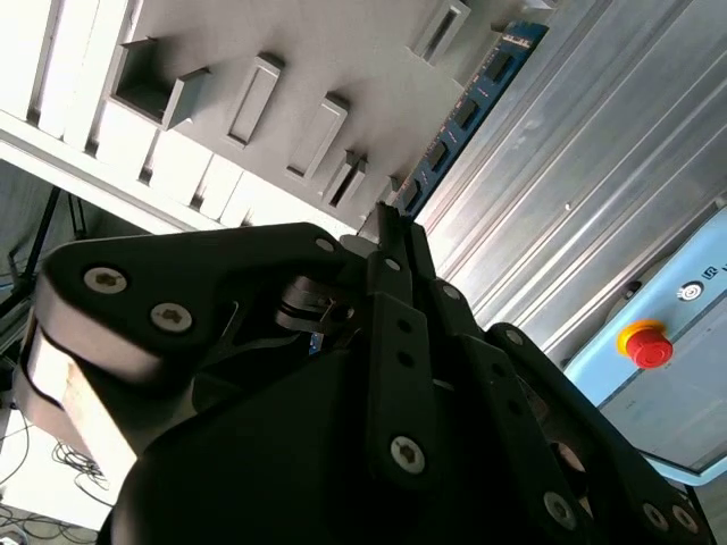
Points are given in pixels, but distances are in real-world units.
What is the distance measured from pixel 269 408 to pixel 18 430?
1998 millimetres

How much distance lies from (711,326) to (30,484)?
2248 mm

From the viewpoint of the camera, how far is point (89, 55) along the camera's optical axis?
28.6cm

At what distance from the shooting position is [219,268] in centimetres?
9.0

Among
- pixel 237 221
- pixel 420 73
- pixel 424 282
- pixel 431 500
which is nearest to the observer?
pixel 431 500

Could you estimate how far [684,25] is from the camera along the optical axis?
269 mm

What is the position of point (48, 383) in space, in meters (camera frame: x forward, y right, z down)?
(0.078, -0.055, 0.020)

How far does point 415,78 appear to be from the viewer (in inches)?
11.15

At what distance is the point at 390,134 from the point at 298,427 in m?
0.26

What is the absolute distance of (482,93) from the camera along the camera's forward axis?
6.26 inches

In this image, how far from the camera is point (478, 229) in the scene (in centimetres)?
34.4

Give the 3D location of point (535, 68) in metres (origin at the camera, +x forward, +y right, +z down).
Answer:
(0.283, 0.110, -0.127)

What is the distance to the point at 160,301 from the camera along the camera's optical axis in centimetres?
7.6

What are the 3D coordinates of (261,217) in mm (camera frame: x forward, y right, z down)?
(344, -77, -39)

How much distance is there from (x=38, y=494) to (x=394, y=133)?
2212 millimetres

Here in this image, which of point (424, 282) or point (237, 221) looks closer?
point (424, 282)

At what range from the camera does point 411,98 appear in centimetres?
28.9

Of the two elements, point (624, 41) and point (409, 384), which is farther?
point (624, 41)

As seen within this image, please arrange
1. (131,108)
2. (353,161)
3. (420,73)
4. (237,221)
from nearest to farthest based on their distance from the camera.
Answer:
(131,108) → (420,73) → (353,161) → (237,221)

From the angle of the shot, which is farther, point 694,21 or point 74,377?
point 694,21

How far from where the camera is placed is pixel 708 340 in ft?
1.16

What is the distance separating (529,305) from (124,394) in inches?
14.10

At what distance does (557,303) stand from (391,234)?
0.927ft
